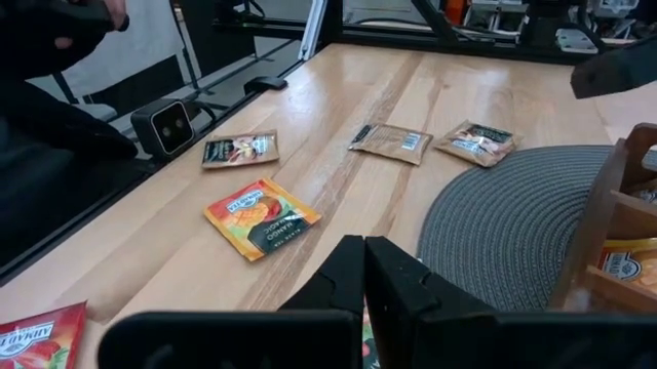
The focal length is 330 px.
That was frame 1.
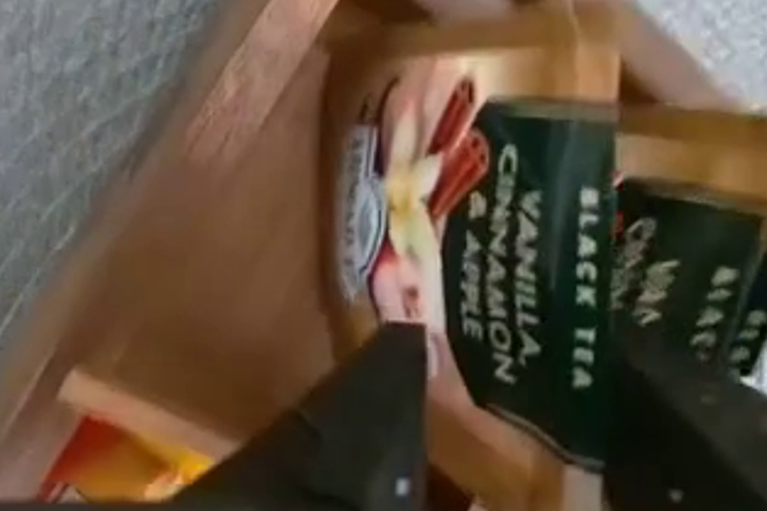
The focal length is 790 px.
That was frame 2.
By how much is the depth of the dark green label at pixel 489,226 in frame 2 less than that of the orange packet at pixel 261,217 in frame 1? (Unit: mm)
166mm
